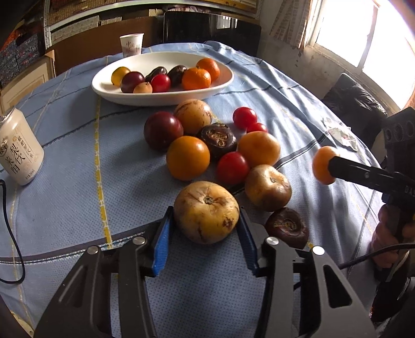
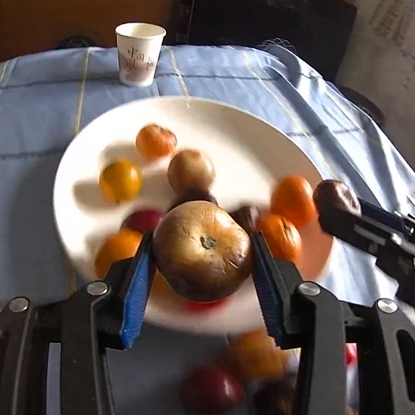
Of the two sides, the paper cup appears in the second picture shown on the left.
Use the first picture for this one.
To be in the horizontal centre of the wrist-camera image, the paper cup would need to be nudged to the right.
